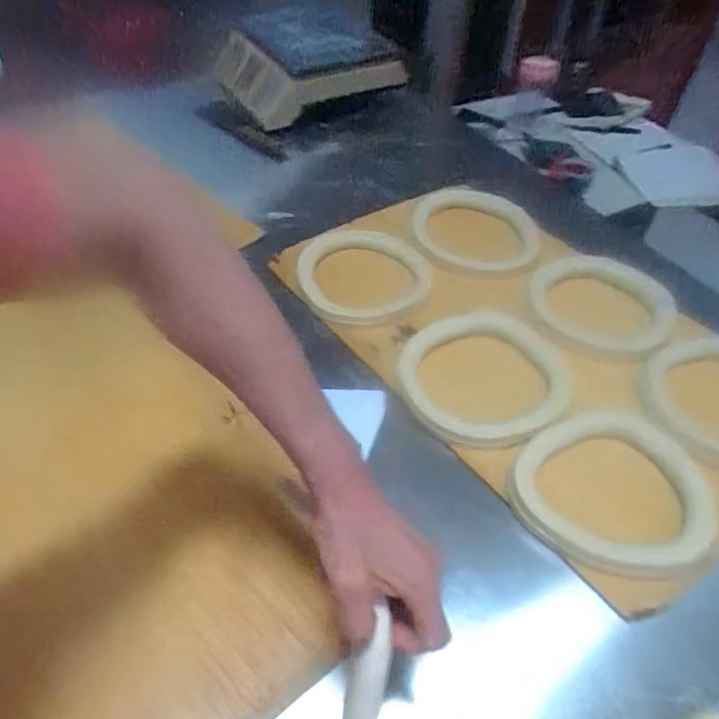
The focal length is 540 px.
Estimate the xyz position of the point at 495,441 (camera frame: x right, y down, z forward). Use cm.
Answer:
(16.1, 9.8, 64.5)

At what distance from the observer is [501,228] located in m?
1.22

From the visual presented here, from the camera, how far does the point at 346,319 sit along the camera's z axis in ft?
2.73

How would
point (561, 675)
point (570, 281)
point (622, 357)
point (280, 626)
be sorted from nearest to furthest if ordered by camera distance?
point (280, 626) → point (622, 357) → point (570, 281) → point (561, 675)

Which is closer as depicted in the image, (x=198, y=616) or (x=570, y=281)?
(x=198, y=616)

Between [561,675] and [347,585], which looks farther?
[561,675]

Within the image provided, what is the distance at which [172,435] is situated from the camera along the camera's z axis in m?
0.65

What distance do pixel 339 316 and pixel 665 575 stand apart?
52.9cm

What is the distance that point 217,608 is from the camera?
19.81 inches

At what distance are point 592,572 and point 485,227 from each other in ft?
2.77

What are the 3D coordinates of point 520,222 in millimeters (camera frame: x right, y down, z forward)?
(348, -293, 1218)

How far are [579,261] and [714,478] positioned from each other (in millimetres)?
431

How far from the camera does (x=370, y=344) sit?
809 mm

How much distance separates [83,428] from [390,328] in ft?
1.45

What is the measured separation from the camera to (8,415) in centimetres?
60.8

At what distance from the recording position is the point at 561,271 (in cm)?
94.6

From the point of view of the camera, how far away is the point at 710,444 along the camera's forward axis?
682 millimetres

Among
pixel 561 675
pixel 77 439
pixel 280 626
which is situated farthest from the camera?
pixel 561 675

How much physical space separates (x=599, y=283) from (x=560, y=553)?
521mm

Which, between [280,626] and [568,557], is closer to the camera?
[280,626]

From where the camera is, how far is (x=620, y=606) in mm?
527

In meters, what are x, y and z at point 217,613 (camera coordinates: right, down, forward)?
(-0.136, 0.243, 0.499)

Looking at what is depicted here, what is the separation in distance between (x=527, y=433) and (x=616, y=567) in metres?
0.18
